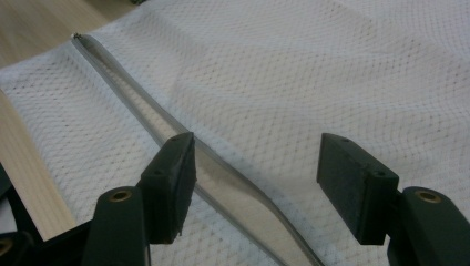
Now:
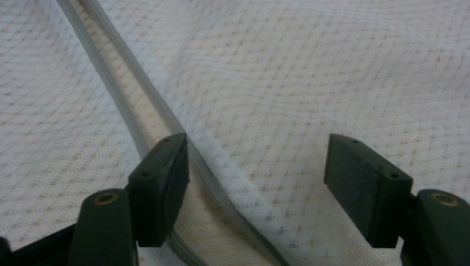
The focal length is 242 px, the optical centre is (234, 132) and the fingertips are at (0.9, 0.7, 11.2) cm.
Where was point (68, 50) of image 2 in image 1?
[97, 89]
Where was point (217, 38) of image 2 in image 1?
[198, 71]
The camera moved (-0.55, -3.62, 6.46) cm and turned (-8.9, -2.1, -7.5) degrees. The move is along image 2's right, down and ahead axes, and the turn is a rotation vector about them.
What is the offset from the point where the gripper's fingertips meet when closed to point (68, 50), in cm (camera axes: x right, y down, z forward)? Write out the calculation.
Same point in image 1: (97, 89)
Lens distortion: small
Corrected for the turn = (97, 89) rotated by (8.9, 2.1, 7.5) degrees = (112, 32)
Disparity in x = 112 - 68 = 44 px
Pixels from centre = 112 - 234 = -122 px
Depth = (focal length · move right - pixels from centre · move ahead) / disparity = (242 · (-0.55) - (-122) · 6.46) / 44 = (-133.1 - (-788.12)) / 44 = 655.02 / 44 = 14.9 cm
Right of the camera ≈ -10.4 cm
Down from the camera ≈ -5.1 cm
Offset = (right, down, depth) - fingertips = (-10.4, -5.1, 14.9) - (0.9, 0.7, 11.2) = (-11.3, -5.8, 3.7) cm
Would the fingertips close on that exact spot? no
